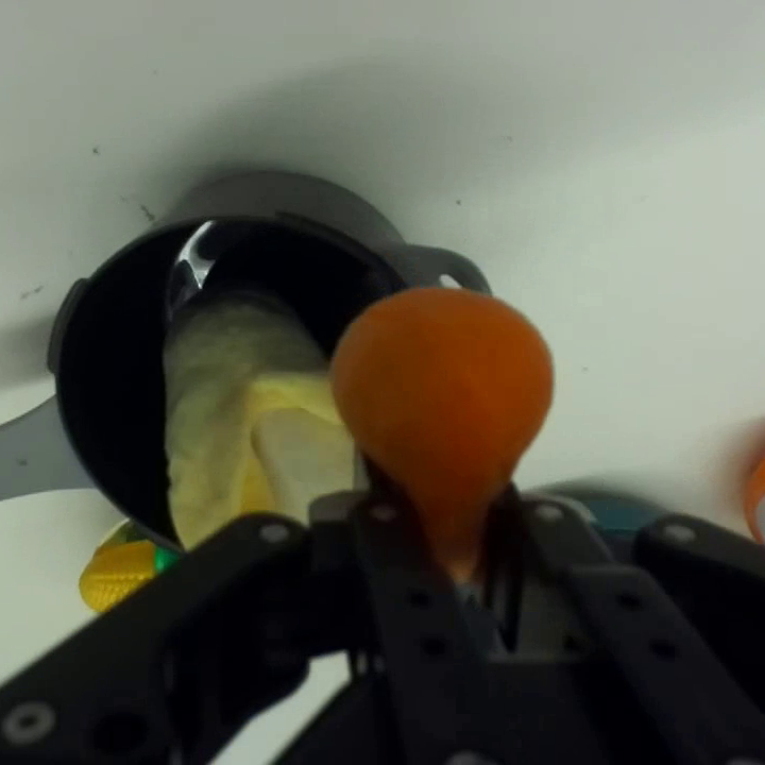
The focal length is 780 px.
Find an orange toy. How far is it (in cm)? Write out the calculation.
Position in the image: (443, 378)
Edge pixels: (383, 468), (549, 352)
Size in the image = sqrt((549 - 383)^2 + (468 - 352)^2) = 203 px
Actual size ≈ 3.7 cm
Depth = focal length * actual size / size in the image = 780 * 3.7 / 203 = 14.2 cm
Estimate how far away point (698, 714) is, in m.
0.08
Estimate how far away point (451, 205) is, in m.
0.28
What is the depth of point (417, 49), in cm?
25.7
